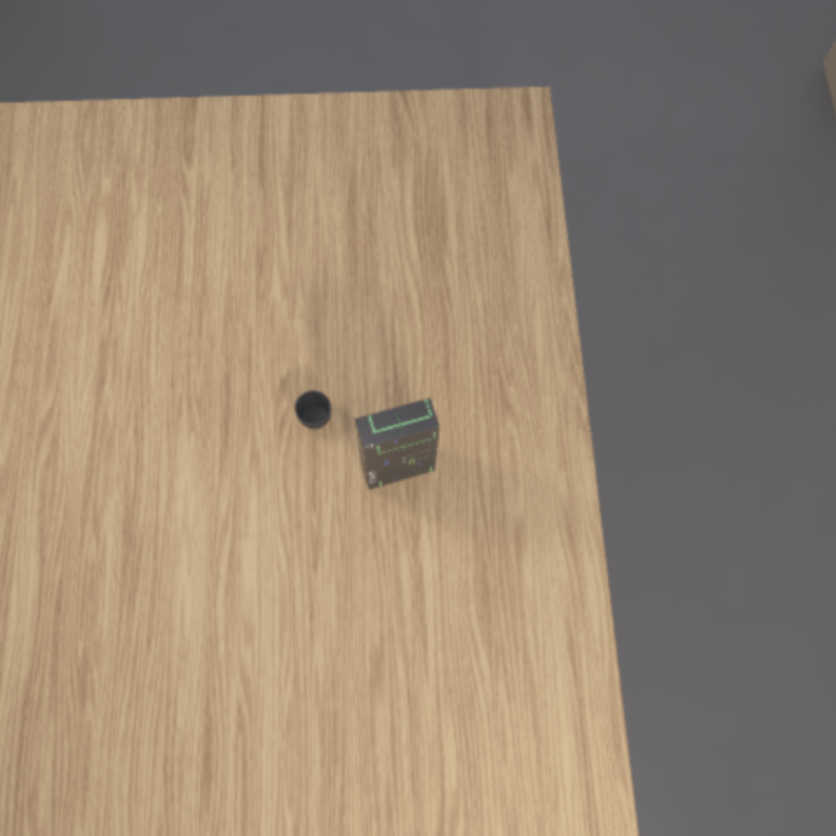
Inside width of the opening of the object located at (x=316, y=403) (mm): 46
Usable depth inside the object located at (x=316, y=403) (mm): 35
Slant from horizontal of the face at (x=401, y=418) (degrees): 0
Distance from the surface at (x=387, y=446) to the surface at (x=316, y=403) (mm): 212
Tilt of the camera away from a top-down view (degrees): 20
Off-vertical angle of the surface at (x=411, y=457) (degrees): 0
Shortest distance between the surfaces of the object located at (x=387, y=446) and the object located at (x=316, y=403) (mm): 67
